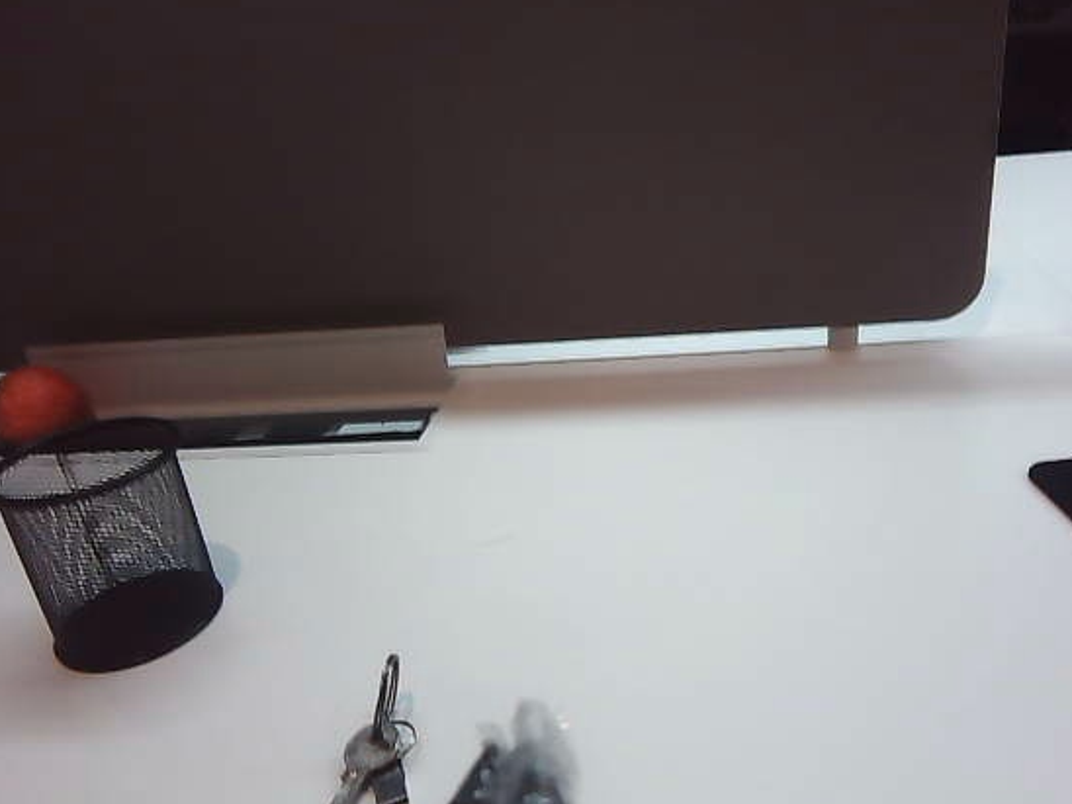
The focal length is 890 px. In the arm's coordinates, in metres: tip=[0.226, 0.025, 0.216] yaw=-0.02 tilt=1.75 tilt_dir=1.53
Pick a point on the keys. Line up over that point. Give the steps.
Keys: pixel (368, 748)
Where the gripper would land: below the picture
Offset right in the picture ≈ -0.109 m
Offset up in the picture ≈ 0.218 m
Picture right, in the arm's axes = (cos(yaw), sin(yaw)) = (cos(-0.02), sin(-0.02)) = (1.000, -0.020)
Picture up, in the arm's axes = (-sin(yaw), cos(yaw)) = (0.020, 1.000)
Move = offset right × picture right + offset up × picture up = -0.109 × (1.000, -0.020) + 0.218 × (0.020, 1.000) = (-0.105, 0.220) m
Goal = tip + move = (0.226, 0.025) + (-0.105, 0.220) = (0.121, 0.245) m
Length of the move = √((-0.105)² + 0.220²) = 0.244 m
Lined up before moving (within 0.02 m)? 0.244 ≥ 0.02, so no
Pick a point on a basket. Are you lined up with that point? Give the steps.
Basket: pixel (106, 542)
Where the gripper would land: below the picture
Offset right in the picture ≈ -0.244 m
Offset up in the picture ≈ 0.295 m
Picture right, in the arm's axes = (cos(yaw), sin(yaw)) = (cos(-0.02), sin(-0.02)) = (1.000, -0.020)
Picture up, in the arm's axes = (-sin(yaw), cos(yaw)) = (0.020, 1.000)
Move = offset right × picture right + offset up × picture up = -0.244 × (1.000, -0.020) + 0.295 × (0.020, 1.000) = (-0.238, 0.300) m
Goal = tip + move = (0.226, 0.025) + (-0.238, 0.300) = (-0.012, 0.325) m
Length of the move = √((-0.238)² + 0.300²) = 0.383 m
Lined up (within 0.02 m)? 0.383 ≥ 0.02, so no
